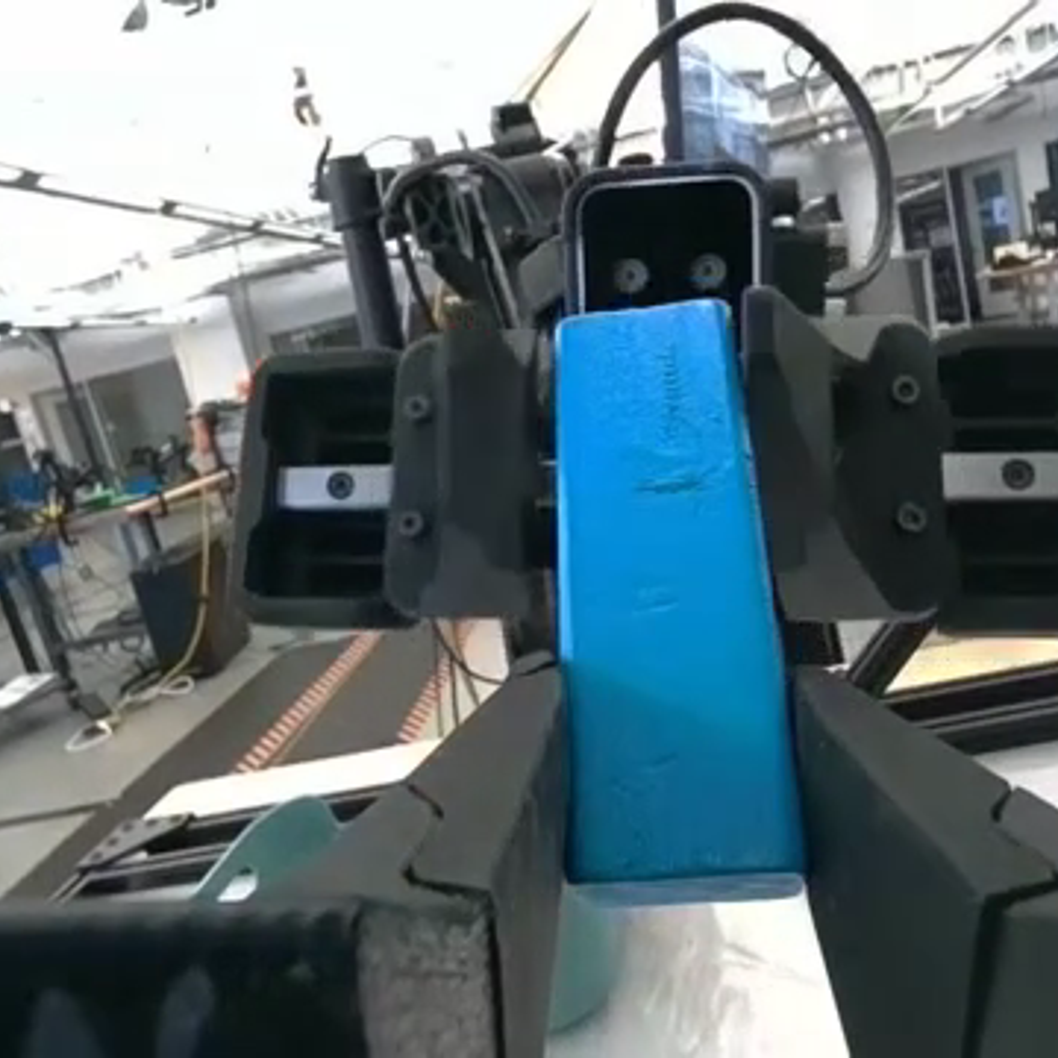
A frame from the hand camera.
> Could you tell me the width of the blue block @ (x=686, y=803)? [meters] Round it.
0.03 m.
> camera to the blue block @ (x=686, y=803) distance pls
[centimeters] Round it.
11 cm.
